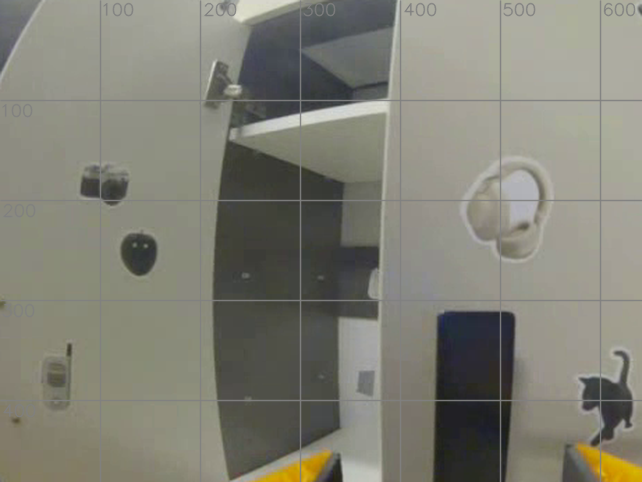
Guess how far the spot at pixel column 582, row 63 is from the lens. 20.1 centimeters.
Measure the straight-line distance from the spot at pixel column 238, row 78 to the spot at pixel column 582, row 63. 37.2 centimeters.
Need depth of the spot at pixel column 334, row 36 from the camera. 50.8 centimeters.
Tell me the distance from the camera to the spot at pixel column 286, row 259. 57.3 centimeters.
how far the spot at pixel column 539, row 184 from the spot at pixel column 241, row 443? 45.6 centimeters.
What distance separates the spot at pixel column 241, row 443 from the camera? 47.4 centimeters.
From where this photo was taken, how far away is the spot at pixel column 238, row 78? 47.2 centimeters.
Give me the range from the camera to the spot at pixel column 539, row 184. 19.6 centimeters.
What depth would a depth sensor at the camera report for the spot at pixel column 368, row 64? 59.5 centimeters.
